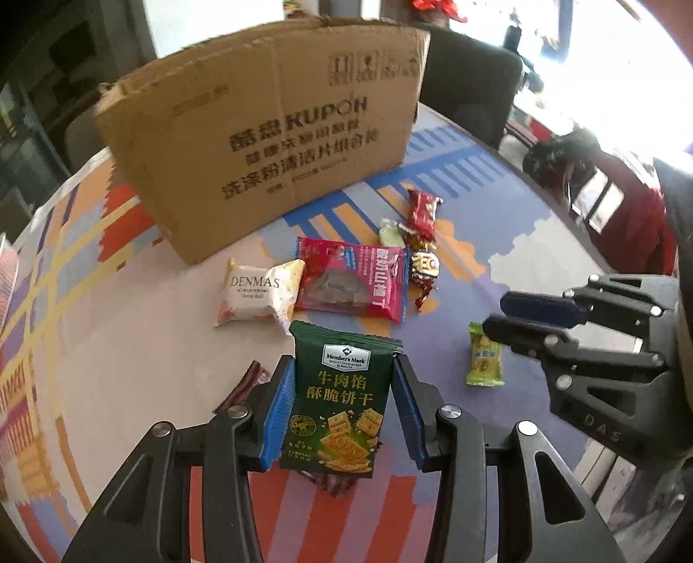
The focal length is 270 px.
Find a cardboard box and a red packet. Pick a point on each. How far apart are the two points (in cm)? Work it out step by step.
Cardboard box: pixel (232, 131), depth ≈ 12.6 cm
Red packet: pixel (347, 278), depth ≈ 18.0 cm
Difference across the image ≈ 10.9 cm
Depth difference = 18.0 − 12.6 = 5.4 cm
Straight-line distance = √(difference across the image² + depth difference²) = √(10.9² + 5.4²) = 12.2 cm
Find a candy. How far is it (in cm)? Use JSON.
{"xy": [254, 292], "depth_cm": 16.2}
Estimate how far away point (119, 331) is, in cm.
17.3
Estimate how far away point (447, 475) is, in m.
0.051
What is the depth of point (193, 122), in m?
0.105
